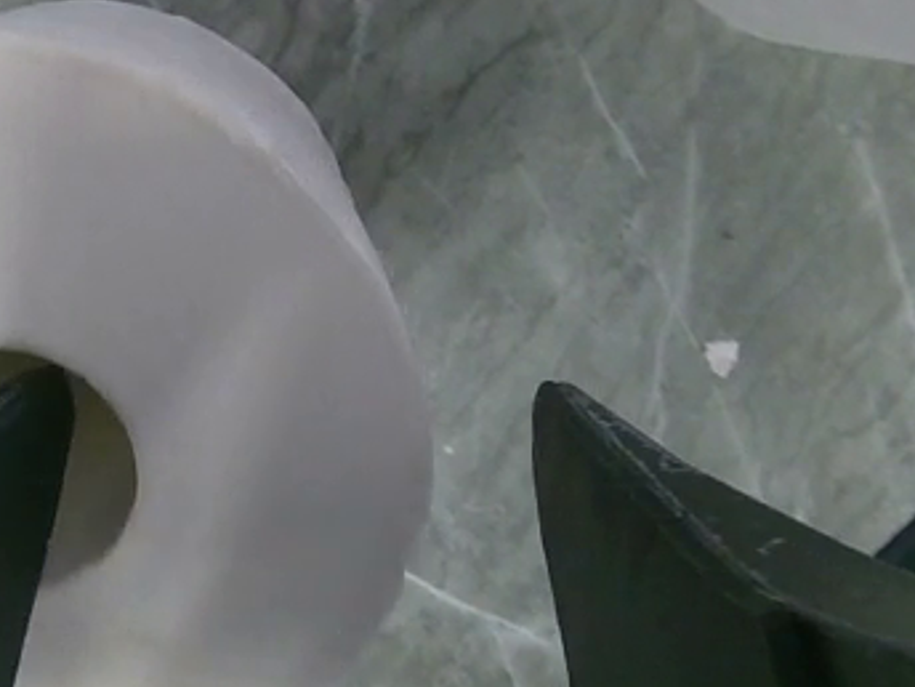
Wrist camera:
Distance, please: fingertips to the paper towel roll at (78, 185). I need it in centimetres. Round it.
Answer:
roughly 5 cm
